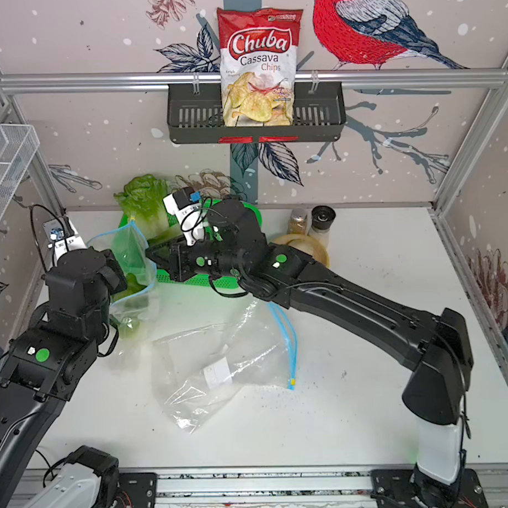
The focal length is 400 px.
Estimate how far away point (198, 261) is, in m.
0.640
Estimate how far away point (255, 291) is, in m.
0.565
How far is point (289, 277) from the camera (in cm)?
55.7
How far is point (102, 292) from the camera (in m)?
0.507
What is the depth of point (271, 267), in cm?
56.9
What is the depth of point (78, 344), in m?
0.481
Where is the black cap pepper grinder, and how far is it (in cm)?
(324, 215), 105.4 cm
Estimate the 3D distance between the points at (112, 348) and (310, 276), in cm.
30.2
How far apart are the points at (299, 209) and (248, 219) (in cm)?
54.7
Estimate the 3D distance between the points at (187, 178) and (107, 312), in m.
0.736
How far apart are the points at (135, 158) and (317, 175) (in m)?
0.543
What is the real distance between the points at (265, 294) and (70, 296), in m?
0.255
